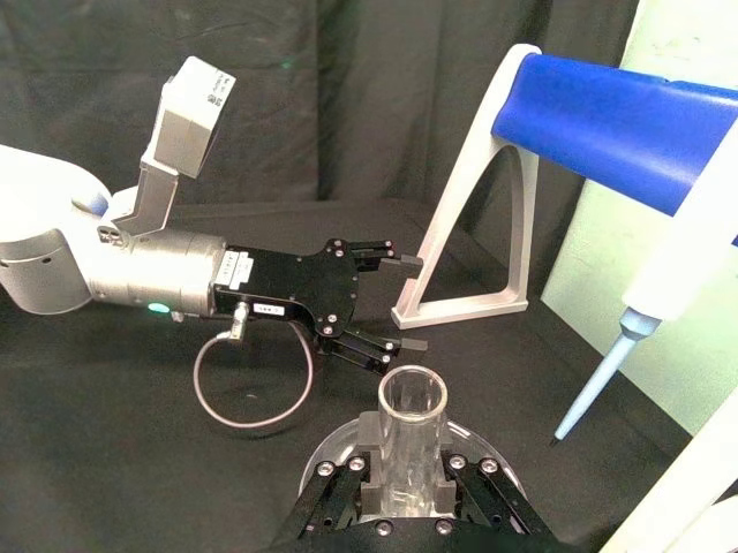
1. Let me know the depth of the surface at (527, 468). No need to be exact. Spell it out.
Thirty-five centimetres
2. Work out how far the surface at (393, 457) is from the camera's viewpoint. No need to be exact. Spell it out.
Thirteen centimetres
3. Depth-wise, which is further back, the surface at (693, 48) or the surface at (51, 510)?
The surface at (693, 48)
4. I'd like the distance from the camera to the surface at (230, 273). No need to be exact. Spell it out.
Thirty-one centimetres
